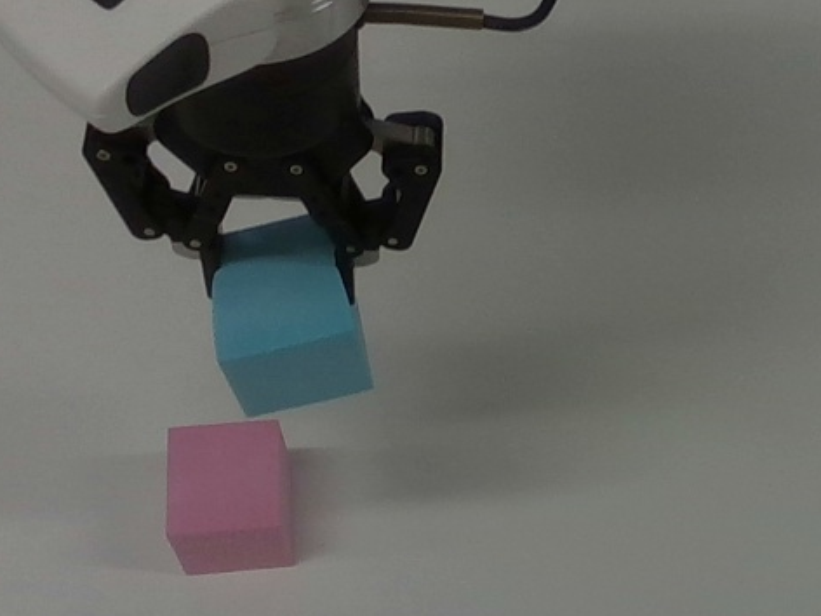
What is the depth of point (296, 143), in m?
0.57
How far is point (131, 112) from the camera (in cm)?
49.6
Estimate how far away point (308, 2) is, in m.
0.51
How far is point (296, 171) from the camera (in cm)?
60.3
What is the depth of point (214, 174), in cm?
60.5
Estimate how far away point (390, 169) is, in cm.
62.0
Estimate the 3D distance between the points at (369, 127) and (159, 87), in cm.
12.5
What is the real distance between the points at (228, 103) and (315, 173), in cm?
6.7
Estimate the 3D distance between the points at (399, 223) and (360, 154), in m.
0.04
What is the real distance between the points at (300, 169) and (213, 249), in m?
0.09
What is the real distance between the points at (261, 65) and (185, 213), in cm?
12.2
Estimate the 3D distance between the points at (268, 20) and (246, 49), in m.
0.01
